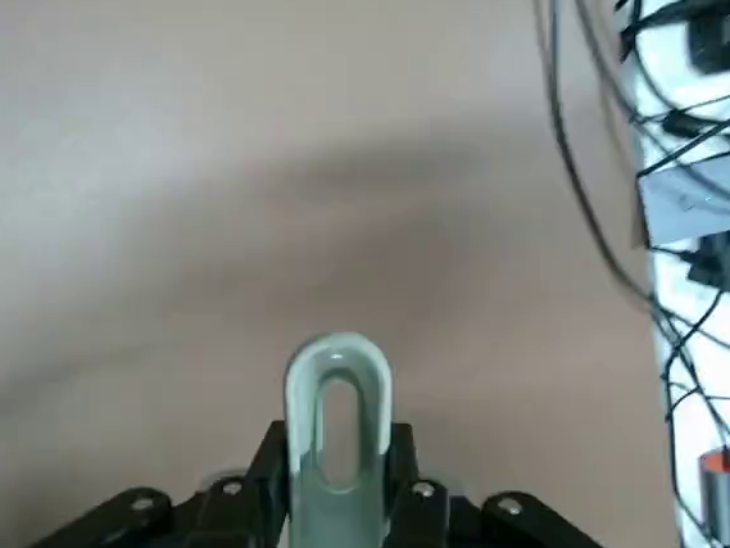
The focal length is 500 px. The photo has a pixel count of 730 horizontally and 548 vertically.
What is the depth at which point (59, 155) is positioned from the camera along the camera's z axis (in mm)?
346

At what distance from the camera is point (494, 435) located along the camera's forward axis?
1.512 feet

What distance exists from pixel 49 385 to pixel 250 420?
0.153m

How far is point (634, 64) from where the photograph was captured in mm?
420

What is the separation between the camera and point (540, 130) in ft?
1.358

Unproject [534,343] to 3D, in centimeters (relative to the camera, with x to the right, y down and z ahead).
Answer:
(15.4, 6.3, 45.1)

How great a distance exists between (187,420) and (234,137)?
0.739 feet

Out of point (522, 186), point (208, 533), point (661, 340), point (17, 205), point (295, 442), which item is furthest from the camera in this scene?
point (661, 340)

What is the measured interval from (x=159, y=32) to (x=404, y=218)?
22.0 centimetres

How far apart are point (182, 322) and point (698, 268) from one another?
46.7cm

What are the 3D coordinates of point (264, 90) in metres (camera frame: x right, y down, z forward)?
(-0.073, -0.134, 0.366)

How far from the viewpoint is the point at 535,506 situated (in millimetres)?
99

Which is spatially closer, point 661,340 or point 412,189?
point 412,189

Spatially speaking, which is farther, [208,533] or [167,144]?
[167,144]

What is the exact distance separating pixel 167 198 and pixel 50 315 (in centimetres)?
12.1

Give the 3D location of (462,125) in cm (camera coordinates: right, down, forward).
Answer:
(7.8, -11.9, 40.0)

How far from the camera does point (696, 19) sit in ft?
1.345

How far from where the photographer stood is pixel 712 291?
483 millimetres

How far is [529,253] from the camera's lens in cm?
43.3

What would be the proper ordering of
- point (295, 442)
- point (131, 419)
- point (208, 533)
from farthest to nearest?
point (131, 419) > point (295, 442) > point (208, 533)

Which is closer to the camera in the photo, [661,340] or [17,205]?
[17,205]

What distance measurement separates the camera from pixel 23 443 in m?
0.377

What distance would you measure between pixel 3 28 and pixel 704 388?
67.1 cm
